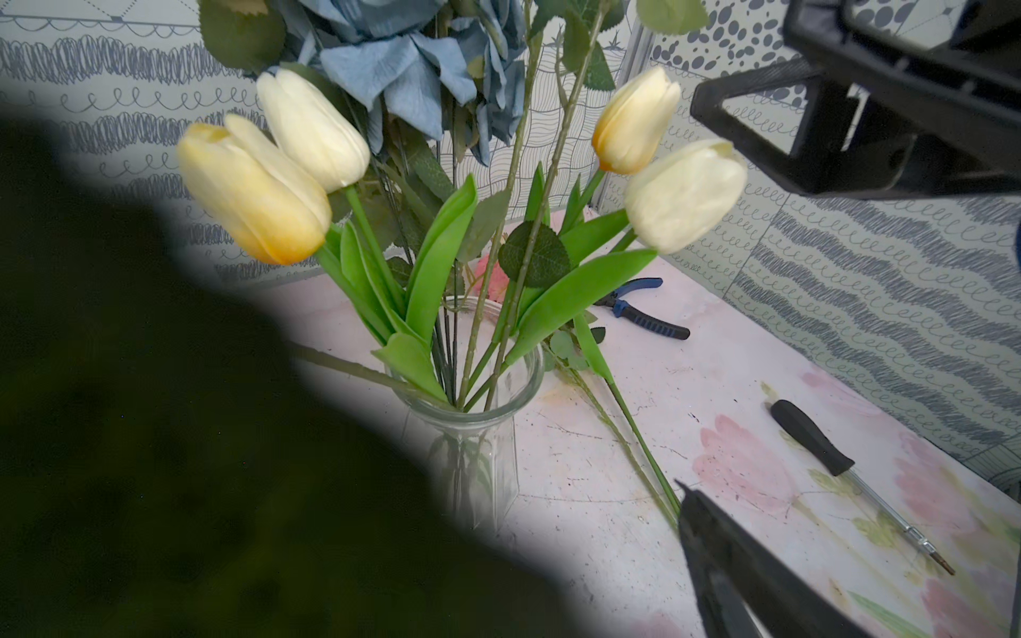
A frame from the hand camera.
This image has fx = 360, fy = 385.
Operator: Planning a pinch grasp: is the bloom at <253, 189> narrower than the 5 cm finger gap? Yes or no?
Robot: yes
